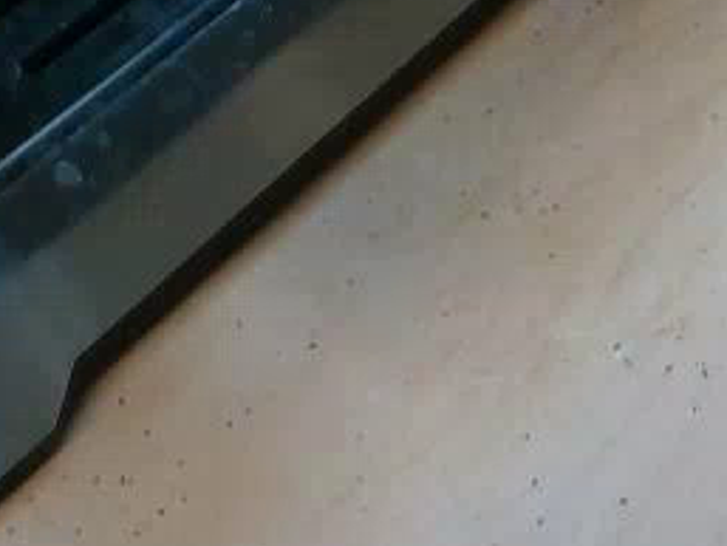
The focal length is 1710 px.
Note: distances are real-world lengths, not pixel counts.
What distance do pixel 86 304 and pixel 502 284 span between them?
86mm

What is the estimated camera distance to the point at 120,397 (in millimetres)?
332

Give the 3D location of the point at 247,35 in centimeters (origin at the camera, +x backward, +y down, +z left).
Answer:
(-31.7, -4.4, 2.2)

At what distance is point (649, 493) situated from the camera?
315 millimetres

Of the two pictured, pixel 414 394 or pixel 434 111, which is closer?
pixel 414 394

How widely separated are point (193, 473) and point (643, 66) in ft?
0.45

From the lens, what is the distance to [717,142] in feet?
1.19

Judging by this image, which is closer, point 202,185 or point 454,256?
point 202,185

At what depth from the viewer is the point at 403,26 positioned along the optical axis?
34.6 cm

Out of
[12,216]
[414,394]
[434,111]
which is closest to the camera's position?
[12,216]

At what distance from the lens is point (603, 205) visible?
1.162ft

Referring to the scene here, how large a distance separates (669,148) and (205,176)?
4.15 inches

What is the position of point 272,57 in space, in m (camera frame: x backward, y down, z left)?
(-0.319, -0.040, 0.017)

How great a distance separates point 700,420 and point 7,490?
130mm

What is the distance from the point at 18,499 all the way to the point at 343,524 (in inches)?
2.37

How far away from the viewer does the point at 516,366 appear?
1.090ft

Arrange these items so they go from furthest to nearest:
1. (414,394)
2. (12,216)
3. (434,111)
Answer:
1. (434,111)
2. (414,394)
3. (12,216)

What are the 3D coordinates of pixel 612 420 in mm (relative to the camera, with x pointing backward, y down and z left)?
(-325, 28, -47)

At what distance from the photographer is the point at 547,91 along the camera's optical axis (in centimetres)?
37.3

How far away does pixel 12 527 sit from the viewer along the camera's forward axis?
317mm

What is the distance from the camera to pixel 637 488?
12.44 inches

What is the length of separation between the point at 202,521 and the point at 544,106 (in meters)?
0.12
